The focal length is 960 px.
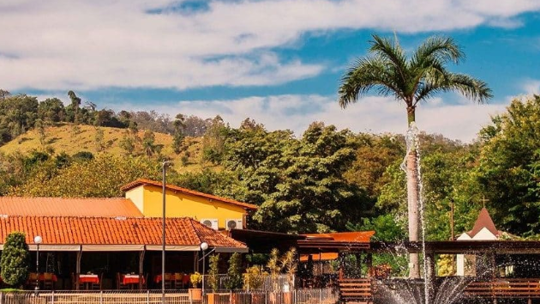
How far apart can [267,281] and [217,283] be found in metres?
2.64

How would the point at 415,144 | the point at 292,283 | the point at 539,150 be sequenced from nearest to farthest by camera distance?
the point at 415,144 → the point at 292,283 → the point at 539,150

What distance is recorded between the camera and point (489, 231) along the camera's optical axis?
56.7 m

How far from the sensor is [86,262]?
164 feet

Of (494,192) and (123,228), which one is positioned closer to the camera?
(123,228)

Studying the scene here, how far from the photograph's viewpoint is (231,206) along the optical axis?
57.7 meters

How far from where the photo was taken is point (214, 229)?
5434 cm

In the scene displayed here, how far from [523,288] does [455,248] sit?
12.7 ft

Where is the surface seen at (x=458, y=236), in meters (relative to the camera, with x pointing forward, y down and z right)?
(67.21, 5.78, 12.86)

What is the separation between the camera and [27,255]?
42.7m

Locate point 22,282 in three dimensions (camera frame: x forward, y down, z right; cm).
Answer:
(4192, 572, -1088)

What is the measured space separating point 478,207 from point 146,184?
75.1ft

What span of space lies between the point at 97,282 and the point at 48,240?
12.1ft

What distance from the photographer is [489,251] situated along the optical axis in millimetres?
49222

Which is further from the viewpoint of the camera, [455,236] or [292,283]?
[455,236]

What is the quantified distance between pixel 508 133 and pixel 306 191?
15867 mm

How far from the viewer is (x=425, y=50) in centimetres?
3996

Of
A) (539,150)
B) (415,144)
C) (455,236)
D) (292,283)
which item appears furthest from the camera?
(455,236)

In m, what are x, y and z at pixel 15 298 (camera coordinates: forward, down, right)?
(38.39, 5.90, -10.28)

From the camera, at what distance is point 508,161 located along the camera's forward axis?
61143 mm

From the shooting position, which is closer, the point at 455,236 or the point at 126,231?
the point at 126,231

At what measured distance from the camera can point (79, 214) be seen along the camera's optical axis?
5704 cm

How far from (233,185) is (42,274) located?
28860 mm
